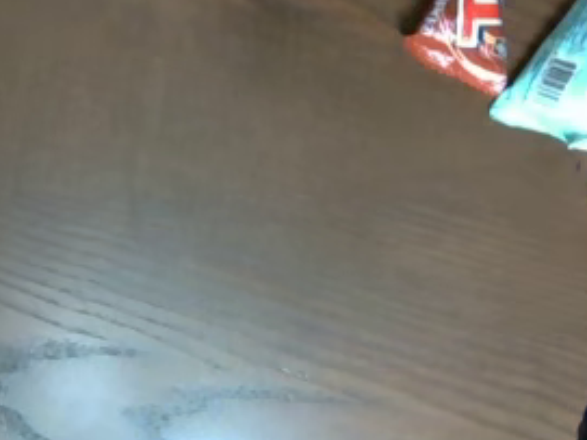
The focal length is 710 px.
please estimate depth for the surface at column 206, row 308 Answer: 14.2 inches
How far off is the surface at column 581, row 68 from whoever took this picture? Answer: 13.2 inches
how far the surface at column 581, row 68 from the surface at column 562, row 61 Answer: 0.4 inches
